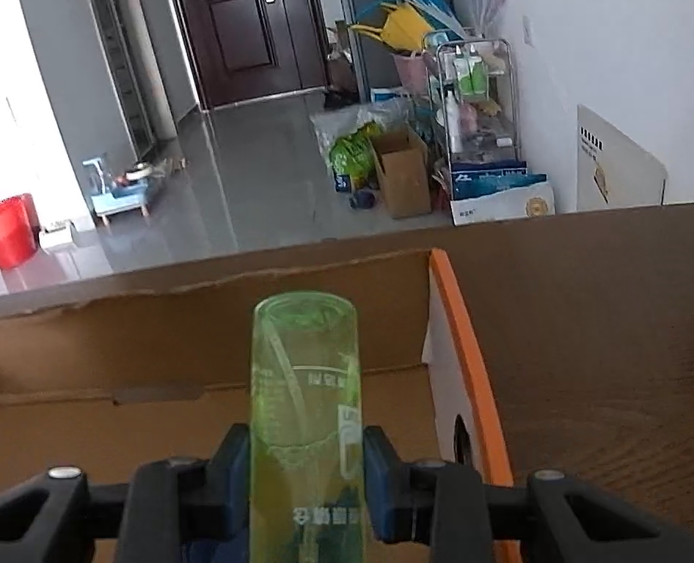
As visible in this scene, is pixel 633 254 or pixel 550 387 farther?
pixel 633 254

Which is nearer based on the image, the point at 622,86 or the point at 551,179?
the point at 622,86

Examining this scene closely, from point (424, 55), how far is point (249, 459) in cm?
212.6

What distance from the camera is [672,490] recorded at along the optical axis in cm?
19.3

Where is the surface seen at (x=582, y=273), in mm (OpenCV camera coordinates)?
(156, -6, 338)

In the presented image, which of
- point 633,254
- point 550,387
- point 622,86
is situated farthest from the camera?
point 622,86

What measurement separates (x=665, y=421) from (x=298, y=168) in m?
2.788

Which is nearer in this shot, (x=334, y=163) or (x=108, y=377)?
(x=108, y=377)

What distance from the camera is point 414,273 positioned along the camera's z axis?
25.4cm

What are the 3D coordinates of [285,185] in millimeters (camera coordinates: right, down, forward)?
(-305, -483, 2715)

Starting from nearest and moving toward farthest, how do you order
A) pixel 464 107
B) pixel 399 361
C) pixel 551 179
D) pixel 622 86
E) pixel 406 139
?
1. pixel 399 361
2. pixel 622 86
3. pixel 551 179
4. pixel 464 107
5. pixel 406 139

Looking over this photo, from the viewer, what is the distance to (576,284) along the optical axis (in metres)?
0.329

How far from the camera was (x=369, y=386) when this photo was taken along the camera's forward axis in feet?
0.911

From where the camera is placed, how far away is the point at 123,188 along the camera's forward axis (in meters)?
2.699

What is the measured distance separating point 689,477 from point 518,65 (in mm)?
1692

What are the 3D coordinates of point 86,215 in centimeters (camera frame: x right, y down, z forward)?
(-135.0, -36.0, 260.2)

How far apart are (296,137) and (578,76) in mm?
2397

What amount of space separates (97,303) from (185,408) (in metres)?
0.074

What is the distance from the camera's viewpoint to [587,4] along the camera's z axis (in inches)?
39.89

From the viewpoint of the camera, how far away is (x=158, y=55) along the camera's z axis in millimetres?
3628

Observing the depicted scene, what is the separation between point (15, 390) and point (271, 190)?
245.9 cm

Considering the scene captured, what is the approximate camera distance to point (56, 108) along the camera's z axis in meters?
2.329

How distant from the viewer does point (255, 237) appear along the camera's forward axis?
2.282 metres
